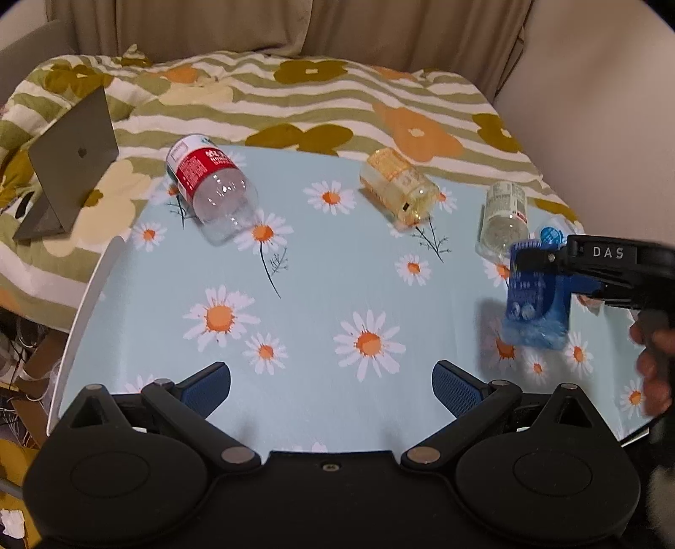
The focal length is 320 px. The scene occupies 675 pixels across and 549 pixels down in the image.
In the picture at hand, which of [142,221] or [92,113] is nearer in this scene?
[142,221]

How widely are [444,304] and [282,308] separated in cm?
16.2

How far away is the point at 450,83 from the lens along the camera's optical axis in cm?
103.9

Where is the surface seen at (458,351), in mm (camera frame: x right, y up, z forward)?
(123, -56, 282)

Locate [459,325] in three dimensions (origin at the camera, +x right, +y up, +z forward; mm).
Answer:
(129, -32, 297)

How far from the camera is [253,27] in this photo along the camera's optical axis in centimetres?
92.6

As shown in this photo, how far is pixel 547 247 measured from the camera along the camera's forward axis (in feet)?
0.58

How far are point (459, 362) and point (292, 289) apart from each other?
0.565ft

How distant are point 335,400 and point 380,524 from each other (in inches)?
8.07

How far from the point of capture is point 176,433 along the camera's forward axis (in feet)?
0.23

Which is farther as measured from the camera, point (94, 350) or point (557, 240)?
point (557, 240)

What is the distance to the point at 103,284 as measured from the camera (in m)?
0.23

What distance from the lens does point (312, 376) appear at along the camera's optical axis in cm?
25.0

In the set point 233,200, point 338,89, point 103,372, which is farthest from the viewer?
point 338,89

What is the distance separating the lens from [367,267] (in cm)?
31.4

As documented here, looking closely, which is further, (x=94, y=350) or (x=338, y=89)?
(x=338, y=89)

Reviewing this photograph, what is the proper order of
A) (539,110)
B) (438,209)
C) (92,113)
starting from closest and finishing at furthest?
(438,209)
(92,113)
(539,110)

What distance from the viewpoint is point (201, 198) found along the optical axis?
27.0 cm

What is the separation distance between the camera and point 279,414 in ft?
0.75

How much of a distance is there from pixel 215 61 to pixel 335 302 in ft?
3.83

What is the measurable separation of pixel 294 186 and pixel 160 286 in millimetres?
192

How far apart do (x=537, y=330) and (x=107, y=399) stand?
0.27 m

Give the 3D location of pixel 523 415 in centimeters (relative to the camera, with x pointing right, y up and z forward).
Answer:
(6.3, -4.0, 8.3)
